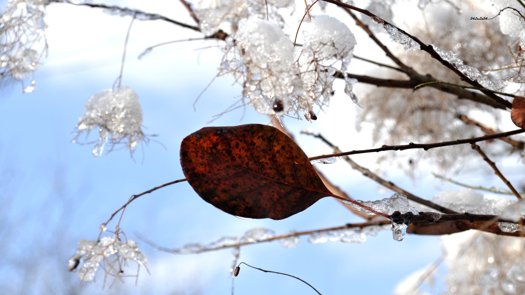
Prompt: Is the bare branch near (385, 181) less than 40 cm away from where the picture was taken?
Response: Yes

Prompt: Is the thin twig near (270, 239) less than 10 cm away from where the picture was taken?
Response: No

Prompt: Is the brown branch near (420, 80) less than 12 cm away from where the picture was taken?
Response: No

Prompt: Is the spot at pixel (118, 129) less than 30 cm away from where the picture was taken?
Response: Yes

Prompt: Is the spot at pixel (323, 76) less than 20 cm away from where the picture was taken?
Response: Yes

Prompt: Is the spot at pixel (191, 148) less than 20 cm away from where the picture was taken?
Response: Yes

